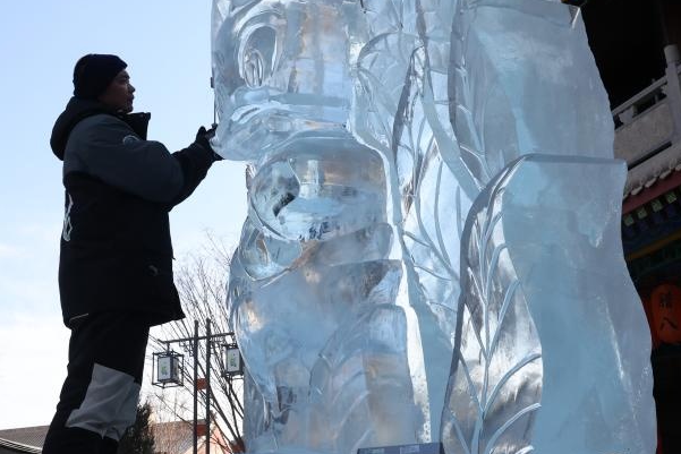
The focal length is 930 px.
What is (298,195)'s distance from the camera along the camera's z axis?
5.58ft

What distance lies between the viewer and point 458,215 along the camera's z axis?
159 centimetres

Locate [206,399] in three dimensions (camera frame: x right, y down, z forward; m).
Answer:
(-1.95, 2.50, 13.75)

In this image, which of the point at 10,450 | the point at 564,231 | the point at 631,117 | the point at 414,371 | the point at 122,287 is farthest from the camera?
the point at 10,450

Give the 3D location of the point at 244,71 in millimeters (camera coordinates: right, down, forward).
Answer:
(-199, -320, 1912)

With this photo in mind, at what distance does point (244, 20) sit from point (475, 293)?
2.88ft

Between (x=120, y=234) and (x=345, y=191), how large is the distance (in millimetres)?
549

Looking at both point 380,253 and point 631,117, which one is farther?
point 631,117

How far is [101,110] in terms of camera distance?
2.13 meters

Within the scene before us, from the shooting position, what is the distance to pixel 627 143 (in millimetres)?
7186

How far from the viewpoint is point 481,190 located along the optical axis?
1346 mm

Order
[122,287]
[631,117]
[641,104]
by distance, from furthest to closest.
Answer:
[641,104] > [631,117] > [122,287]

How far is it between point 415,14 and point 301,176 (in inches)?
14.1

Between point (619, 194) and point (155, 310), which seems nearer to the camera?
point (619, 194)

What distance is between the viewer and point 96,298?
1.93 metres

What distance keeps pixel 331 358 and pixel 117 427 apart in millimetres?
515

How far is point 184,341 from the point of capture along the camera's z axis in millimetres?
13542

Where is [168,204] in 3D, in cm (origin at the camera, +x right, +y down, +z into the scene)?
(-38, -5, 204)

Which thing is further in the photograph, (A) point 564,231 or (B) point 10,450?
(B) point 10,450

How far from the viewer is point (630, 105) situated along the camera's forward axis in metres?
7.19

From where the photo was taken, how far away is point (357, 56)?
1.89m

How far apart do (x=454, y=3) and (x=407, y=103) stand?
0.67 ft

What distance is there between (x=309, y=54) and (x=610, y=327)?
94cm
